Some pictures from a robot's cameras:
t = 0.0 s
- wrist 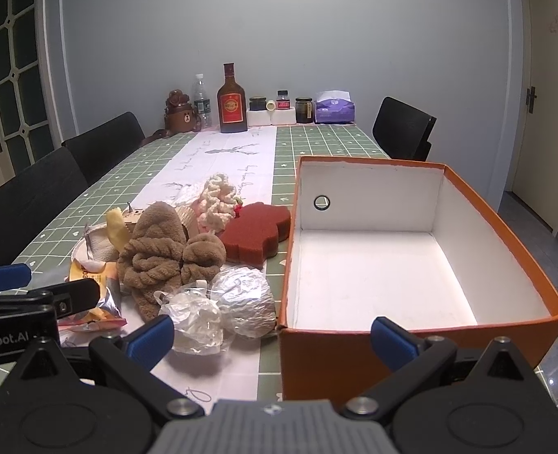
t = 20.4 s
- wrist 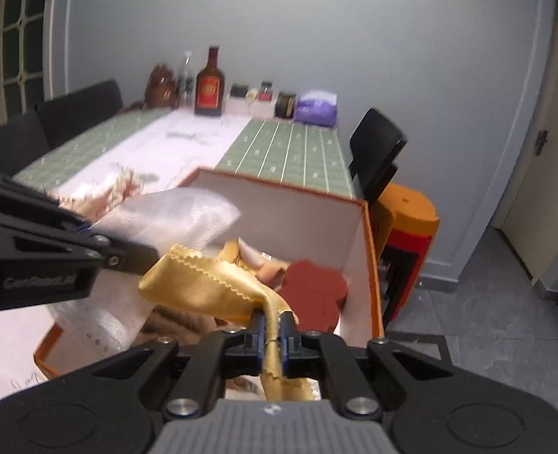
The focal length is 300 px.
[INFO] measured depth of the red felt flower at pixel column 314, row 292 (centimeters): 33.8
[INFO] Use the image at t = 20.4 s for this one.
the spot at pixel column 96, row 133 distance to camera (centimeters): 78.7
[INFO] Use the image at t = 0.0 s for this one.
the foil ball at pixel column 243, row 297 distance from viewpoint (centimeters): 27.7
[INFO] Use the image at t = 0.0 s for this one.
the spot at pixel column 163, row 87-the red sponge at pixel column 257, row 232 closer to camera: red sponge at pixel column 257, row 232
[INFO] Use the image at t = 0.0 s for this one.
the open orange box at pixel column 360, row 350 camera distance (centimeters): 15.8
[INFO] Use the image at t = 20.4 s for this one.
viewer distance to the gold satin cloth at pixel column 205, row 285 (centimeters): 14.7
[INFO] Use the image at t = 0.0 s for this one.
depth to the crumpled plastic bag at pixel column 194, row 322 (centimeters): 25.4
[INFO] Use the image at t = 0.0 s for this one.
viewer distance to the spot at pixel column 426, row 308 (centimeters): 31.0
